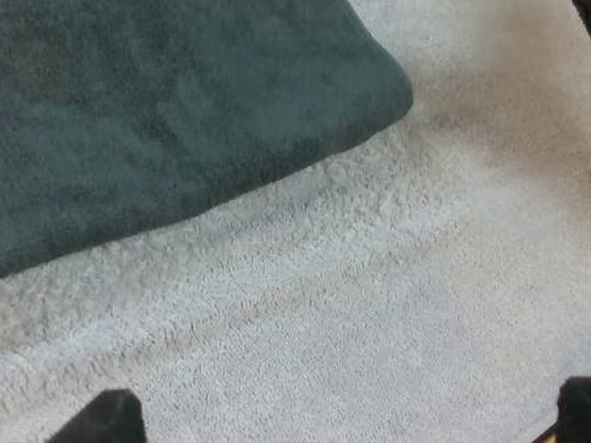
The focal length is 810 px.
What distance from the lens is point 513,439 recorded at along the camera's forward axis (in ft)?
1.479

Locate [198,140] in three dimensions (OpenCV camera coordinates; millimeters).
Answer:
(-47, -39, 396)

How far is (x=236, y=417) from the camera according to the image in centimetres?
36.0

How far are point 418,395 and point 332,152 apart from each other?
138 mm

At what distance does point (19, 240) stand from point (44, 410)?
6.9cm

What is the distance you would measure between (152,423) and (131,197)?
3.93 inches

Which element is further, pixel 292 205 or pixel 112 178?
pixel 292 205

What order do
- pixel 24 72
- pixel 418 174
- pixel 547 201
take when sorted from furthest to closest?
pixel 547 201
pixel 418 174
pixel 24 72

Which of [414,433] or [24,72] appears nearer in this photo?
[24,72]

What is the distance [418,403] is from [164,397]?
0.470 ft

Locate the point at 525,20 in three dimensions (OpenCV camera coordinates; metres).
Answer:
(0.170, -0.148, 0.600)

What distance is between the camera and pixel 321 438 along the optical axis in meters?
0.381

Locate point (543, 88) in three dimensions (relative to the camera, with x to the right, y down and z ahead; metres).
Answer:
(0.179, -0.096, 0.582)

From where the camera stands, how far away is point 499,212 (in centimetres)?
50.9

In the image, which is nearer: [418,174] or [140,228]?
[140,228]

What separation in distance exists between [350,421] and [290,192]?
119 mm

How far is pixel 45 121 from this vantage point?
35.7cm

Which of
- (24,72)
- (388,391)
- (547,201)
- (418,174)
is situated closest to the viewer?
(24,72)

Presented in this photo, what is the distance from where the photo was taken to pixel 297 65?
0.448 metres

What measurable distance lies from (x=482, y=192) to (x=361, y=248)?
11.3 cm

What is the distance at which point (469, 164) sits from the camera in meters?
0.507

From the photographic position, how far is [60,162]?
35.4 cm

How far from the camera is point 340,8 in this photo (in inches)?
19.23
